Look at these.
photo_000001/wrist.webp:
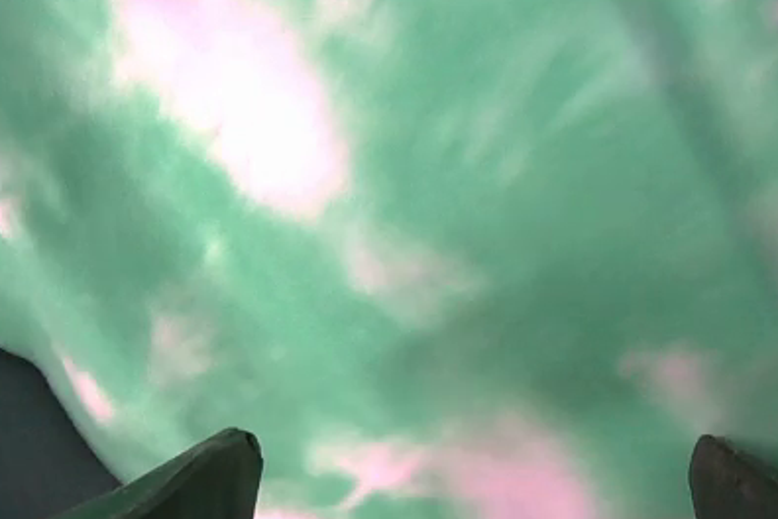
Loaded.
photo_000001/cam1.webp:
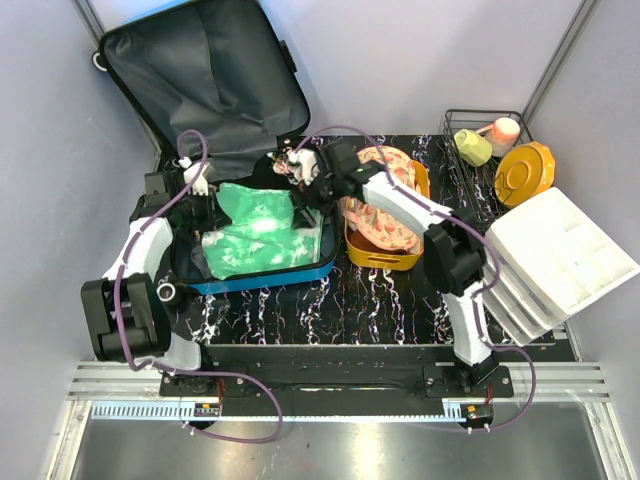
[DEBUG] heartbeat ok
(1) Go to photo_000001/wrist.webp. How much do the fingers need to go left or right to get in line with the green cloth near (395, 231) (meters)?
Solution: The off-center distance of the green cloth near (395, 231) from the gripper centerline is 0.017m left.
